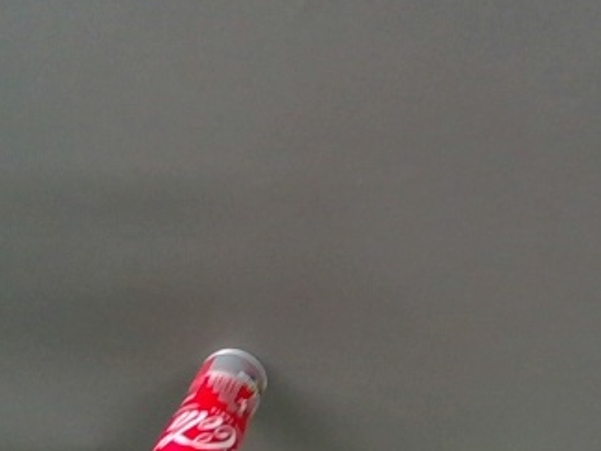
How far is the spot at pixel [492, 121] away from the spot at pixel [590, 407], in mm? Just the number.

248

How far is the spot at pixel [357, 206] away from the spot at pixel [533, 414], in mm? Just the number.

224

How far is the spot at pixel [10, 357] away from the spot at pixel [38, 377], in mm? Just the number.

27

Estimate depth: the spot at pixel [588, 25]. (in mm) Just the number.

444

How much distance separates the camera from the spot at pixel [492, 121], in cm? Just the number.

47.7

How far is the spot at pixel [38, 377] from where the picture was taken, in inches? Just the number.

24.1

